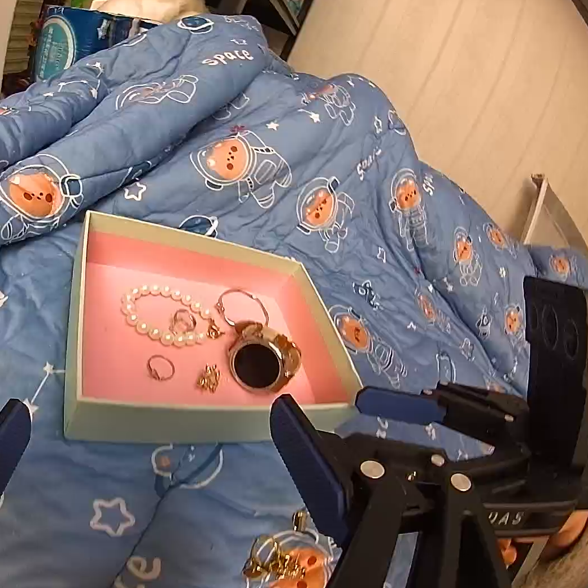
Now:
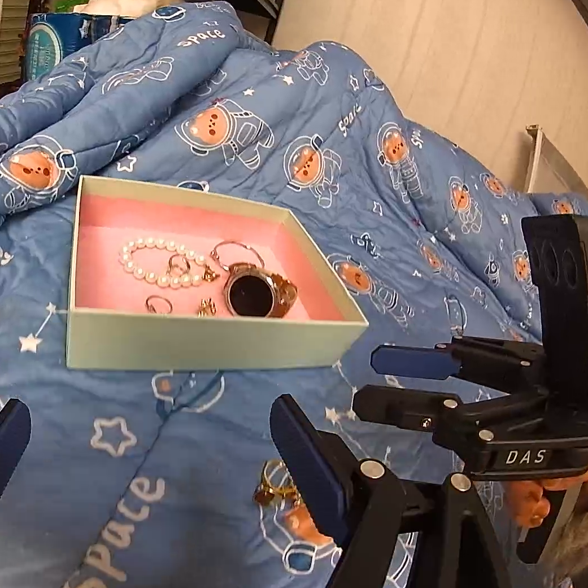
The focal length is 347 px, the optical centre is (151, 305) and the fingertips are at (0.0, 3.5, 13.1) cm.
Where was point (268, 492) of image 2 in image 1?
[256, 569]
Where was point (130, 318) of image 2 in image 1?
[133, 407]
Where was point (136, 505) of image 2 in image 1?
[132, 583]
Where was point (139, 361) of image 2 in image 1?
[140, 438]
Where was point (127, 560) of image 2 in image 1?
out of view
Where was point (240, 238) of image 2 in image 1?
[247, 287]
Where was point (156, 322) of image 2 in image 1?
[158, 410]
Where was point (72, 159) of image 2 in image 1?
[78, 185]
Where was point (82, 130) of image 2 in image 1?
[92, 152]
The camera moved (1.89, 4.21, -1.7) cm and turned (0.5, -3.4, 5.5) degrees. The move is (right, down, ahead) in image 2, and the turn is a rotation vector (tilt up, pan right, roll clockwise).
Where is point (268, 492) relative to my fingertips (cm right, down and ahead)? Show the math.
In image 1: (256, 569)
Lens distortion: too large to triangulate
Depth ≈ 16.0 cm
Right of the camera ≈ 6.4 cm
Down from the camera ≈ 10.1 cm
From the fingertips = (right, down, depth) - fingertips = (6.4, 10.1, 16.0) - (0.0, 3.5, 13.1) = (6.4, 6.6, 2.9) cm
Would closing now pinch that exact spot? no
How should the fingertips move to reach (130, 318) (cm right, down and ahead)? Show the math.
In image 1: (133, 407)
Lens distortion: small
Without the rotation = (133, 407) rotated by (-0.5, 3.4, -5.5) degrees = (164, 411)
Parallax in y = 411 - 318 = 93 px
Pixels from centre = 411 - 305 = 106 px
Depth = (focal length · move down - pixels from centre · move ahead) / parallax = (347 · 4.21 - 106 · (-1.7)) / 93 = (1460.87 - (-180.2)) / 93 = 1641.07 / 93 = 17.6 cm
Right of the camera = (x - centre x) · depth / focal length = (130 - 151) · 17.6 / 347 = -1.1 cm
Down from the camera = (y - centre y) · depth / focal length = (318 - 305) · 17.6 / 347 = 0.7 cm
From the fingertips = (right, down, depth) - fingertips = (-1.1, 0.7, 17.6) - (0.0, 3.5, 13.1) = (-1.1, -2.8, 4.5) cm
Would closing now pinch that exact spot? no
